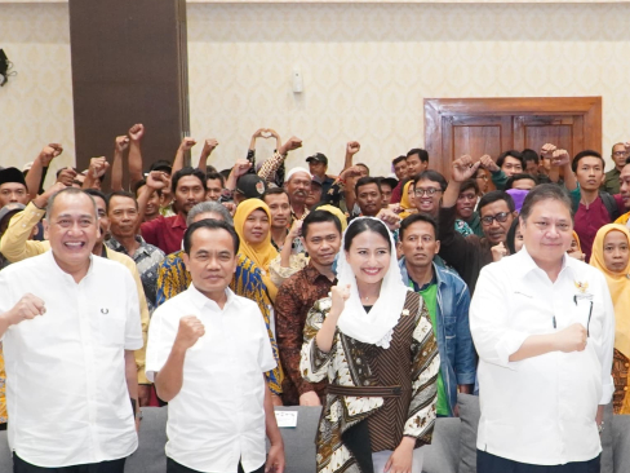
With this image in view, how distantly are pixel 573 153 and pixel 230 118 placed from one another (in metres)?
3.01

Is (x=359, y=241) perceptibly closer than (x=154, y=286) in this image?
Yes

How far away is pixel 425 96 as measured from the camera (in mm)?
9971

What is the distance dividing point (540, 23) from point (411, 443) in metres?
6.95

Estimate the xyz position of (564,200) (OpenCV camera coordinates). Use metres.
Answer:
(0.79, -0.11, 3.57)

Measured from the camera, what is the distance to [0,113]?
1026cm

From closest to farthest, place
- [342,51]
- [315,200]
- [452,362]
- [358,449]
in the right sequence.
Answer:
[358,449], [452,362], [315,200], [342,51]

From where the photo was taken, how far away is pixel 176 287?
5.03 metres

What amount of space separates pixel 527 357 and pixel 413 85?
6.77 m

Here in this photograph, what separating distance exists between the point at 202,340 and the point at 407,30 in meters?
6.69

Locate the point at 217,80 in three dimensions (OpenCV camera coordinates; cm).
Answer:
(-81, -132, 1003)

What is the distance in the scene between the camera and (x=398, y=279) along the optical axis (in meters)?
3.67

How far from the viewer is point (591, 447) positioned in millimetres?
3546

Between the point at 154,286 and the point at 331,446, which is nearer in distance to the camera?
the point at 331,446

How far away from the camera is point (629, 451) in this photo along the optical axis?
4.14 metres

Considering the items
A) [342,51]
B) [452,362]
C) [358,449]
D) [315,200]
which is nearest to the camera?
[358,449]

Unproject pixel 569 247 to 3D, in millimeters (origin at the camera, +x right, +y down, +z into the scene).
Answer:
(836, 34, 3681)

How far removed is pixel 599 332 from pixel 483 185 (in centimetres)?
423

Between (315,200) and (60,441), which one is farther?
(315,200)

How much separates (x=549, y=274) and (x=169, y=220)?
2967 mm

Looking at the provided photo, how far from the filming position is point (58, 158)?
1020 cm

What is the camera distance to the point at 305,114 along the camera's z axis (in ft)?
32.9

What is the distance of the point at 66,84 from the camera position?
33.4ft
